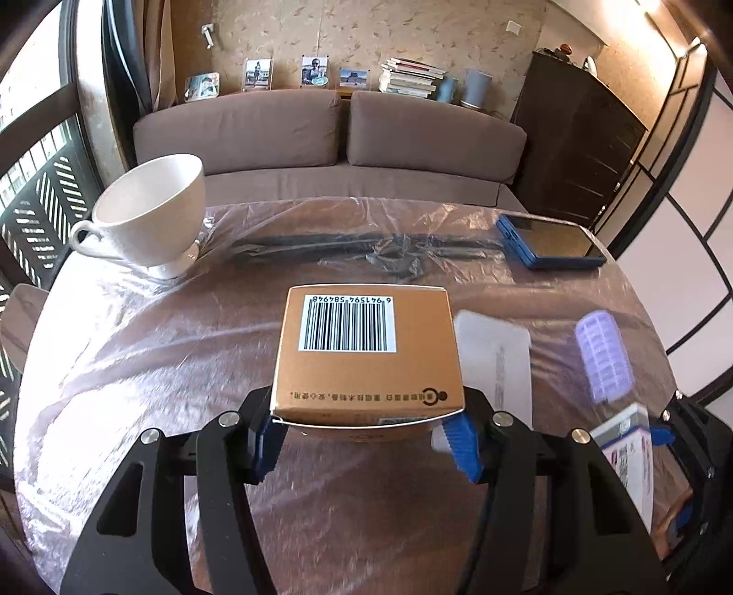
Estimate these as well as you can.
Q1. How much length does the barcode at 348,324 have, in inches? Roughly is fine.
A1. 1 inch

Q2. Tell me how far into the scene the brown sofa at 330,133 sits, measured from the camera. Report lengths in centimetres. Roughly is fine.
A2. 102 centimetres

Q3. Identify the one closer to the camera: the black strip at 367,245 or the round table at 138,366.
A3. the round table

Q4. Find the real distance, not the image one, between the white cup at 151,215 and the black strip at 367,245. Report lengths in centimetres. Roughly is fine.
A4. 15 centimetres

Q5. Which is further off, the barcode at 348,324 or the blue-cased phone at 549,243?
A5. the blue-cased phone

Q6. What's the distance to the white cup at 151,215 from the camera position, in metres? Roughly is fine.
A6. 0.12 metres

